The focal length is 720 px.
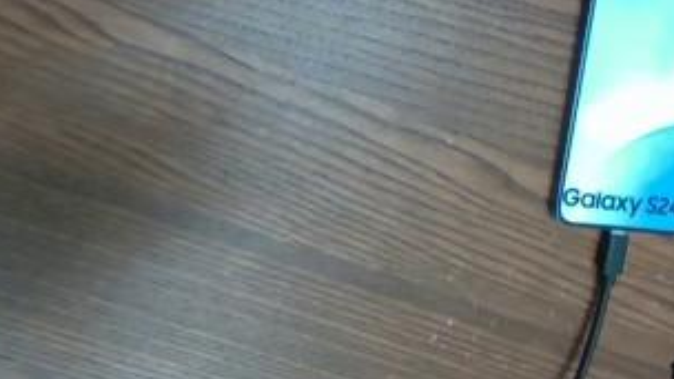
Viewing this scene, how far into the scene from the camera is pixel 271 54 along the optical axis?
1.011 feet

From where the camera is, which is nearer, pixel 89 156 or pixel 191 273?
pixel 89 156

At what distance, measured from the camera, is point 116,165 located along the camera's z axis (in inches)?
11.89

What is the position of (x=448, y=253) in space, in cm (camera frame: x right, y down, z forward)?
(5.2, 3.0, 35.0)

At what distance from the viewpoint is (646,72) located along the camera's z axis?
0.347 meters

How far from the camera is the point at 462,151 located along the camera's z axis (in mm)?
341

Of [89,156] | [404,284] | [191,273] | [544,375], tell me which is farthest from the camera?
[544,375]

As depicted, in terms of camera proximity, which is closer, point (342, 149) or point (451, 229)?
point (342, 149)

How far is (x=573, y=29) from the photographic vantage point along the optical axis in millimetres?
342

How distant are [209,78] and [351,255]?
0.342 feet

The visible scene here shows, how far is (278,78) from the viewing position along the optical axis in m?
0.311

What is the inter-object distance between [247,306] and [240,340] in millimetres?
16

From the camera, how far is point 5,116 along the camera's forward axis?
28.6cm

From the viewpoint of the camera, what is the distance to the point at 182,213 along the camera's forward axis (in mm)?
314

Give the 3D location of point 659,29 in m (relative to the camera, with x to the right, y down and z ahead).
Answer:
(0.153, -0.076, 0.344)

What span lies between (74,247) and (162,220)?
0.127 ft

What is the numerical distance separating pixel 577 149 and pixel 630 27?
62mm

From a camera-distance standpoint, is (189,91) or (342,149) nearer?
(189,91)

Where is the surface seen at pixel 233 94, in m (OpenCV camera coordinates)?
(-0.045, -0.041, 0.308)

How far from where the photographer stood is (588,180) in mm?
352

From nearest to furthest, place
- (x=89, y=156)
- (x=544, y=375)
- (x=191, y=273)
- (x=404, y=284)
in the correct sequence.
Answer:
1. (x=89, y=156)
2. (x=191, y=273)
3. (x=404, y=284)
4. (x=544, y=375)

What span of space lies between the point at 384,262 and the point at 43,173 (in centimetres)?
15.7

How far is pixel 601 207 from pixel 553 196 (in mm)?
23
